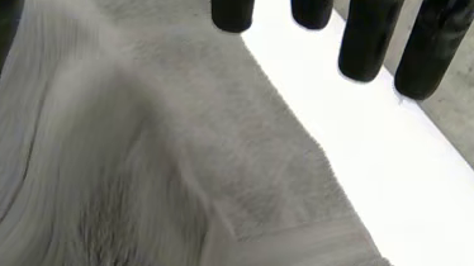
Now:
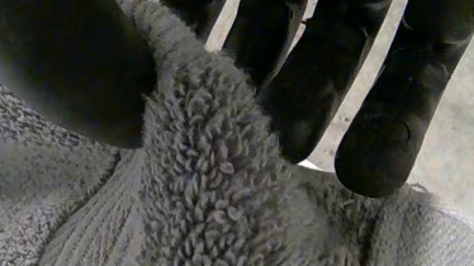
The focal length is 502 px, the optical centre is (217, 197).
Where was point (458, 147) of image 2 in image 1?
out of view
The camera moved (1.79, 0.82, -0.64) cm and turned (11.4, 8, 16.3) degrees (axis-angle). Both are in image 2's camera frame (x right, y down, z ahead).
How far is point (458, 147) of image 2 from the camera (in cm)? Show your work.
Match in image 1: out of view, so can't triangulate
Depth ≈ 62.8 cm
